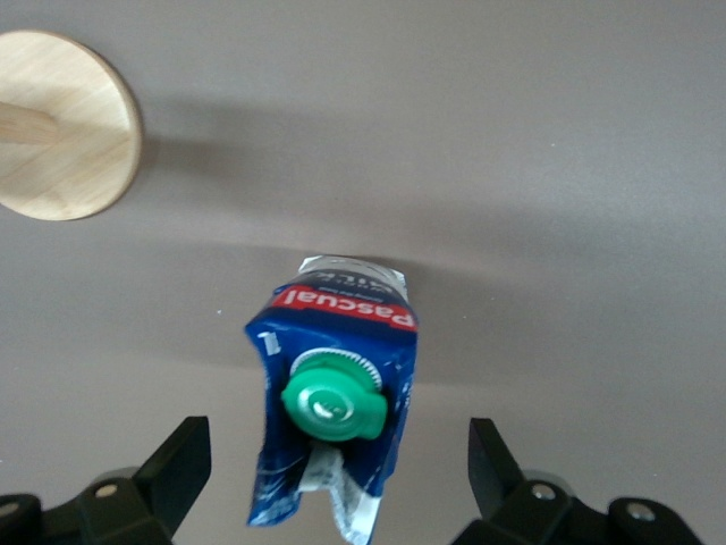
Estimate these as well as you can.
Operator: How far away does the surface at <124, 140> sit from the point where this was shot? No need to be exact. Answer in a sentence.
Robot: The camera is separated from the surface at <124, 140> by 302 millimeters.
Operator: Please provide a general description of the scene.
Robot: A blue carton with a green cap and a red brand label is positioned between two black gripper fingers at the bottom of the view. A pale wooden object with a peg-like projection is partly visible at the upper left. Soft shadows fall across the plain grey surface behind them.
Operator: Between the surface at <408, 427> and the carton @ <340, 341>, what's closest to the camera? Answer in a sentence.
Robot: Between the carton @ <340, 341> and the surface at <408, 427>, the nearer to the camera turns out to be the carton @ <340, 341>.
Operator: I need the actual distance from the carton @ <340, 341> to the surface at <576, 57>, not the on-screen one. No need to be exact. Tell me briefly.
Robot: The carton @ <340, 341> and the surface at <576, 57> are 281 millimeters apart.
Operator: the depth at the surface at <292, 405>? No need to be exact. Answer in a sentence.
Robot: The estimated depth of the surface at <292, 405> from the camera is 148 millimeters.
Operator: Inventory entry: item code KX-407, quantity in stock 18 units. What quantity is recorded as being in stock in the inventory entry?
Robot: The recorded quantity in stock is 18 units.
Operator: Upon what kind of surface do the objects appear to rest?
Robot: The objects appear to rest on a plain, smooth grey surface.
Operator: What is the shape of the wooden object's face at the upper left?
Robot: The face of the wooden object is round, although the edge of the photo cuts it off.
